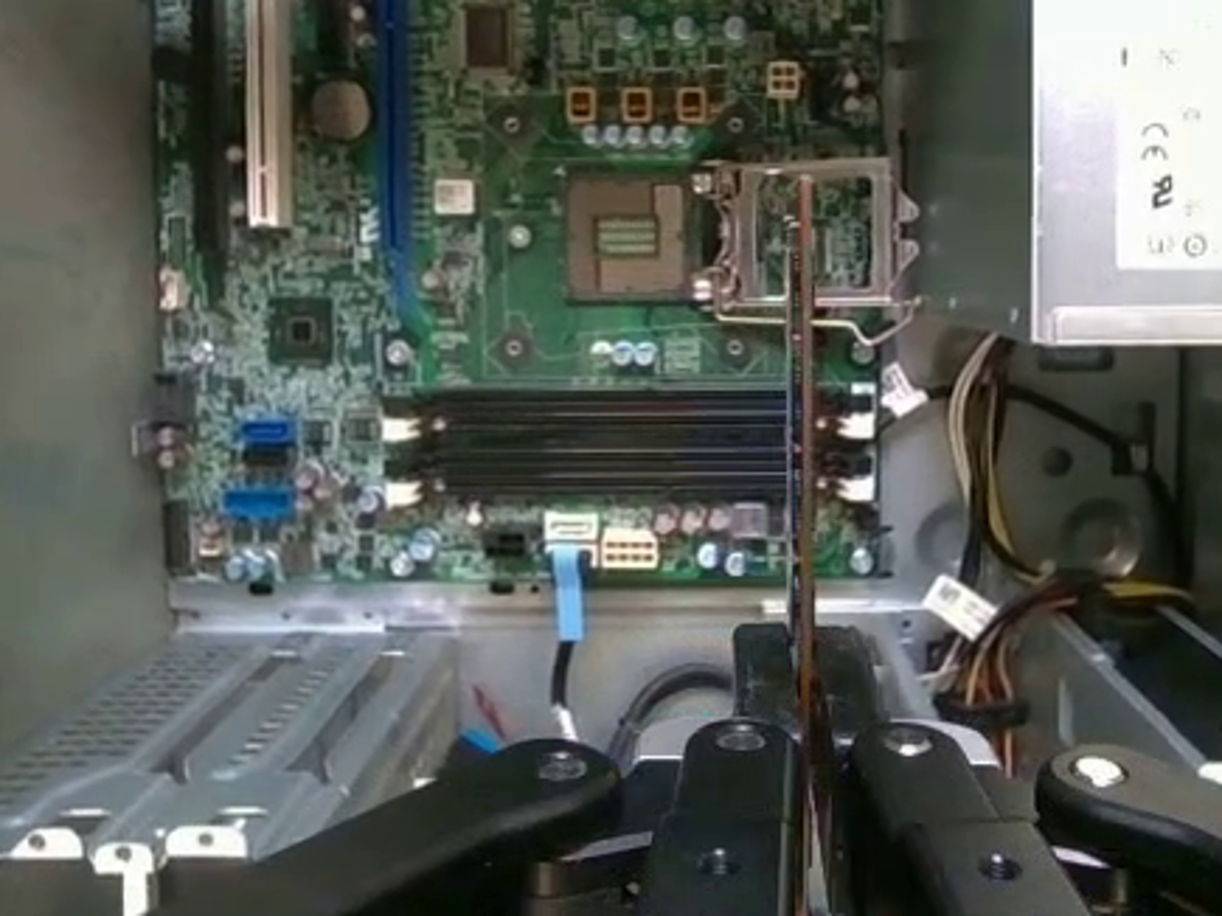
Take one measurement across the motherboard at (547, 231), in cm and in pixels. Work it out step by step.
True span ≈ 24.7 cm
Endpoints: (162, 220), (906, 243)
Span in pixels = sqrt((906 - 162)^2 + (243 - 220)^2) = 744 px
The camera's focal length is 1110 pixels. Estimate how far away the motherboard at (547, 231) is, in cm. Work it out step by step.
Distance = focal length * true span / span in pixels = 1110 * 24.7 / 744 = 36.9 cm
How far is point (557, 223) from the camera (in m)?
0.373
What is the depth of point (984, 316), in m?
0.274
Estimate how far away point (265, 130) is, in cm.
35.7
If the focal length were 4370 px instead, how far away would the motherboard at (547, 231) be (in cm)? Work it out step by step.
Distance = focal length * true span / span in pixels = 4370 * 24.7 / 744 = 145.1 cm
